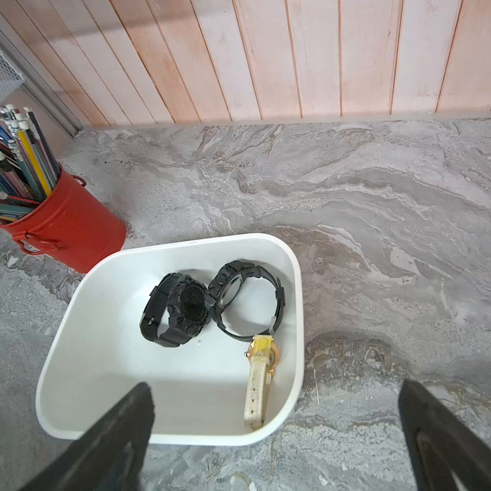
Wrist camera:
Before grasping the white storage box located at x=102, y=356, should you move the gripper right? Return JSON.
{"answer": false}
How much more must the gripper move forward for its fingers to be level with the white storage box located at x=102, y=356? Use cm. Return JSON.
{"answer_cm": 15.6}
